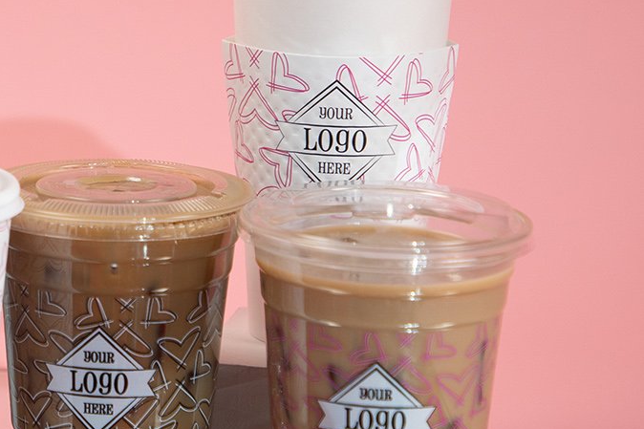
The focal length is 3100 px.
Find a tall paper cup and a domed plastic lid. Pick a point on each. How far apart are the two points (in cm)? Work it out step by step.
Tall paper cup: pixel (338, 23), depth ≈ 116.9 cm
Domed plastic lid: pixel (384, 233), depth ≈ 108.8 cm
Difference in the image plane ≈ 8.1 cm
Depth difference = 116.9 − 108.8 = 8.1 cm
Distance = √(difference in the image plane² + depth difference²) = √(8.1² + 8.1²) = 11.5 cm
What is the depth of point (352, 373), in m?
1.08
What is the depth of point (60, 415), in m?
1.13
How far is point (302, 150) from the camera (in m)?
1.19
